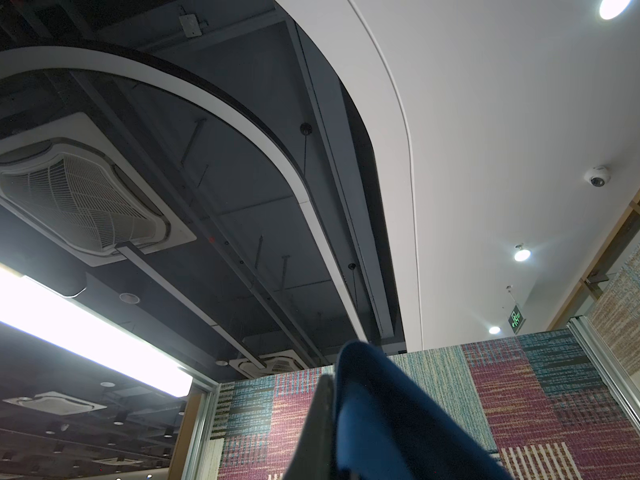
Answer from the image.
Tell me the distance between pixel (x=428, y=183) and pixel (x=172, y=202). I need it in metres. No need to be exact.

1.77

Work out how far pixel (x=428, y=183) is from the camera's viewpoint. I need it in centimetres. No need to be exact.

170

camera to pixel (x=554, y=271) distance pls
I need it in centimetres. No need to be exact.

234

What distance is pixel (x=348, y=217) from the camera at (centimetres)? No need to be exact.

253

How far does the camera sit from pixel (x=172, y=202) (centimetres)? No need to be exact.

200

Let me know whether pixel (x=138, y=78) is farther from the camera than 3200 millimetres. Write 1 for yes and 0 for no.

0

